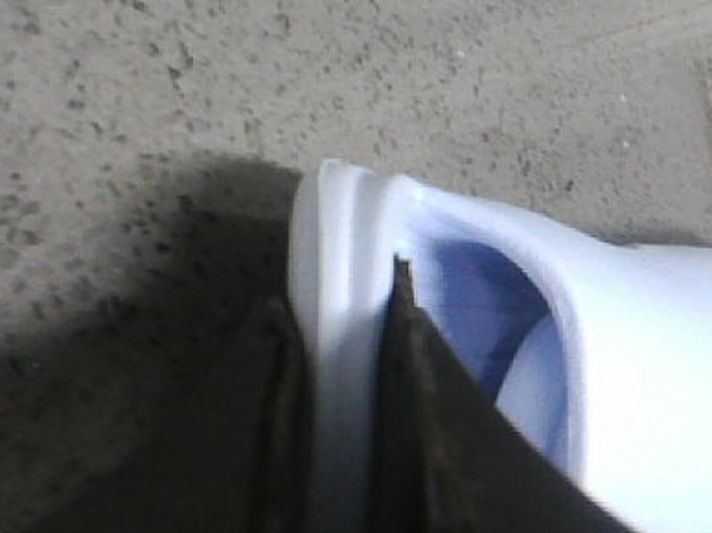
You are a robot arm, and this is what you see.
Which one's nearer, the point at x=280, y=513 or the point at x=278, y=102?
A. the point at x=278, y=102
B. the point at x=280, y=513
B. the point at x=280, y=513
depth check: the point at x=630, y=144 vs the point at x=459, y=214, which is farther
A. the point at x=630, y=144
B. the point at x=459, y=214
A. the point at x=630, y=144
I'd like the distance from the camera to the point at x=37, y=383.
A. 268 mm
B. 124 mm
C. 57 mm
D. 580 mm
B. 124 mm
